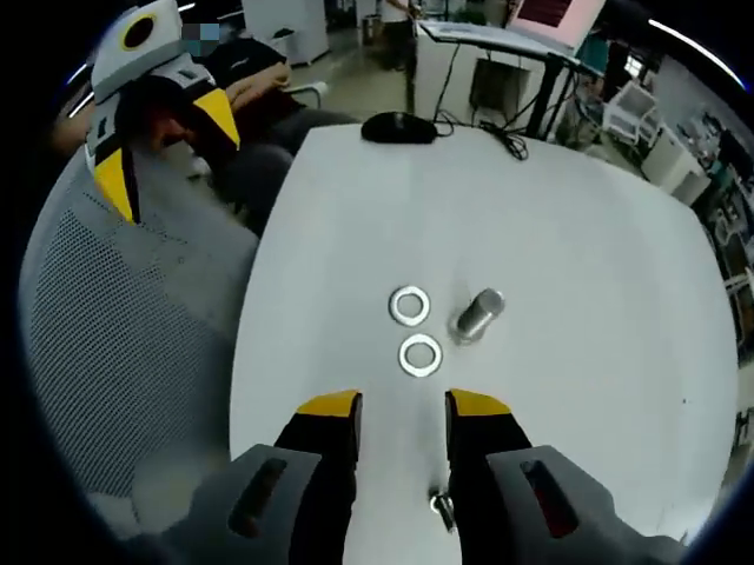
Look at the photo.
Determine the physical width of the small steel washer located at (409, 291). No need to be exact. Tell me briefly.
3 cm

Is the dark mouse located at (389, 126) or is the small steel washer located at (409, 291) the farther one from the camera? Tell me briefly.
My answer is the dark mouse.

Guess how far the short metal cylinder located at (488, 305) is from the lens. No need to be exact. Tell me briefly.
That's 15 cm.

